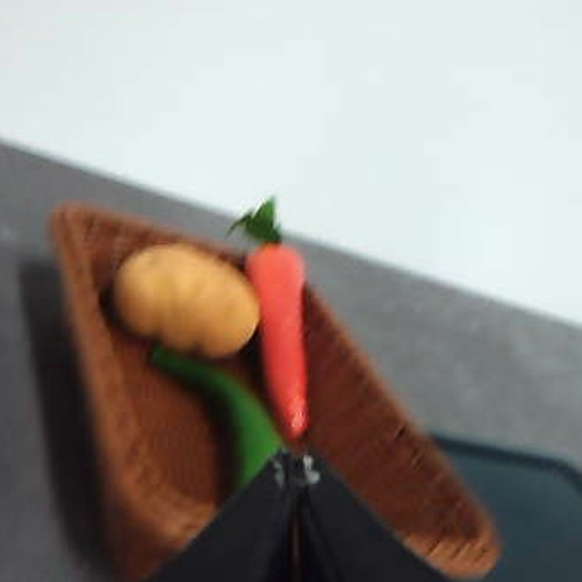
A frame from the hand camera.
> In standard image coordinates, where y grows downward, which of the dark-green pepper at <231, 407> or the yellow-orange fruit at <182, 297> has the larger y value?
a. the yellow-orange fruit b. the dark-green pepper
b. the dark-green pepper
> Cropping away the upper part of the picture bit by bit, which of the yellow-orange fruit at <182, 297> or the dark-green pepper at <231, 407> is the last to remain?
a. the yellow-orange fruit b. the dark-green pepper
b. the dark-green pepper
